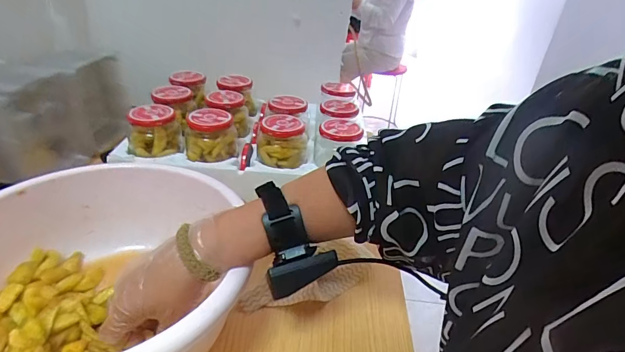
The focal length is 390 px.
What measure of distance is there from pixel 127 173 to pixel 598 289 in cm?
47.6

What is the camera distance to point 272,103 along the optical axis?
693 mm

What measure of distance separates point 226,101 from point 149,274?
1.276 feet

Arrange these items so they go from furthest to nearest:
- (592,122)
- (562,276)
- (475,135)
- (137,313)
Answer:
(137,313), (475,135), (592,122), (562,276)

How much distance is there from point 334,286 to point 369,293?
4.6 centimetres

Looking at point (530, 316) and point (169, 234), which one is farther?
point (169, 234)

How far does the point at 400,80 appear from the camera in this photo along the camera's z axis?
2838 millimetres

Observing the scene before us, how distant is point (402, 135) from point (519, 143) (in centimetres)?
10.9

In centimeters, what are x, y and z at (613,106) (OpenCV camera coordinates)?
(17.1, -4.0, 22.0)

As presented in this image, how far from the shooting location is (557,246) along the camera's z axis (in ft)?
0.723

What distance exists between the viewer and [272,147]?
0.605 m

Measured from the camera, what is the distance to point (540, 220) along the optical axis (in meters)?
0.234

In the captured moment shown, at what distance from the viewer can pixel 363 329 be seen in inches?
17.90

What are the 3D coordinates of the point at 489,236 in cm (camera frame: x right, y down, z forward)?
(13.5, 4.6, 29.5)

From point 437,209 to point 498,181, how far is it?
5.6 cm

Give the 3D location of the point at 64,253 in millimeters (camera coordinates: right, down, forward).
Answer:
(-321, 100, 499)

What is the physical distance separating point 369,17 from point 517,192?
2.046 metres

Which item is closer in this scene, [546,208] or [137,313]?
[546,208]

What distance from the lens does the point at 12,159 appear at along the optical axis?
1.911ft

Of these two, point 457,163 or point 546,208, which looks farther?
point 457,163

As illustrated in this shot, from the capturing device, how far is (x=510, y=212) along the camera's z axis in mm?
279

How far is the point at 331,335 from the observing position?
0.444 m

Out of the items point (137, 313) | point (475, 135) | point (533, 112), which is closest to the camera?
point (533, 112)
